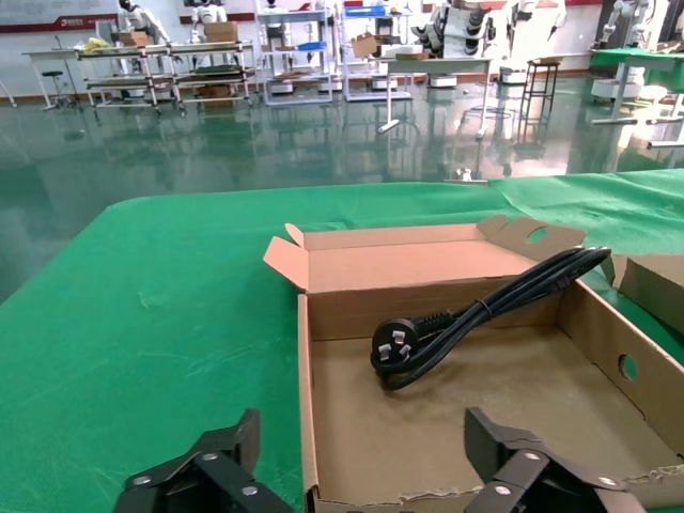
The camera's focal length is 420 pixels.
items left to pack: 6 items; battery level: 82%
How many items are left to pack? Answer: There are 6 items left to pack.
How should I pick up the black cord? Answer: Grip the tied bundle gently
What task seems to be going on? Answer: Packing or unpacking a cable
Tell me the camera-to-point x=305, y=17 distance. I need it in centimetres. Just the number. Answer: 427
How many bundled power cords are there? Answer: There is one bundled power cord.
